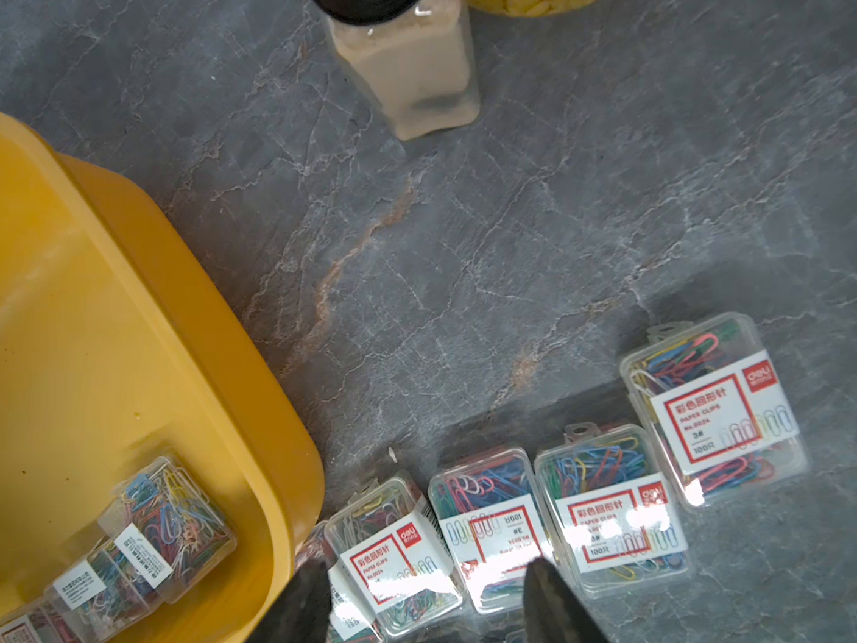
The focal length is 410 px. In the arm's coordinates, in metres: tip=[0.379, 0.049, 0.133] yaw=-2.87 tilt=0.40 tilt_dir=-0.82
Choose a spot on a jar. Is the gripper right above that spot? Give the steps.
Jar: pixel (399, 25)
Going straight down, the gripper lands at: (473, 420)
Error right in the image: about -0.016 m
Error up in the image: about 0.132 m
Image right, in the arm's axes = (cos(yaw), sin(yaw)) = (cos(-2.87), sin(-2.87)) = (-0.963, -0.268)
Image up, in the arm's axes = (-sin(yaw), cos(yaw)) = (0.268, -0.963)
Move = error right * image right + error up * image up = -0.016 * (-0.963, -0.268) + 0.132 * (0.268, -0.963) = (0.051, -0.123) m
Goal = tip + move = (0.379, 0.049) + (0.051, -0.123) = (0.430, -0.074) m
Distance to move = sqrt(0.051^2 + (-0.123)^2) = 0.133 m
Lined up (within 0.02 m)? 0.133 >= 0.02, so no
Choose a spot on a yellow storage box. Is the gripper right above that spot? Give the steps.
Yellow storage box: pixel (54, 351)
Going straight down, the gripper lands at: (473, 420)
Error right in the image: about -0.264 m
Error up in the image: about 0.027 m
Image right, in the arm's axes = (cos(yaw), sin(yaw)) = (cos(-2.87), sin(-2.87)) = (-0.963, -0.268)
Image up, in the arm's axes = (-sin(yaw), cos(yaw)) = (0.268, -0.963)
Move = error right * image right + error up * image up = -0.264 * (-0.963, -0.268) + 0.027 * (0.268, -0.963) = (0.261, 0.045) m
Goal = tip + move = (0.379, 0.049) + (0.261, 0.045) = (0.640, 0.094) m
Distance to move = sqrt(0.261^2 + 0.045^2) = 0.265 m
Lined up (within 0.02 m)? 0.265 >= 0.02, so no
